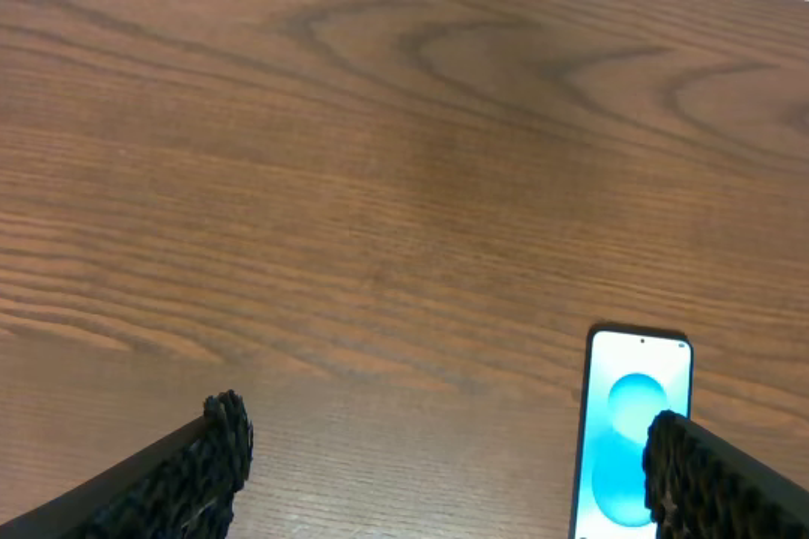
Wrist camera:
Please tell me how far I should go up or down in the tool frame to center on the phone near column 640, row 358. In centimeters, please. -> 13.6 cm down
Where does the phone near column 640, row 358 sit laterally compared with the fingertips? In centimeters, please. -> 13.6 cm right
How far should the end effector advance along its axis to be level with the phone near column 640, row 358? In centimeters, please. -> 21.1 cm
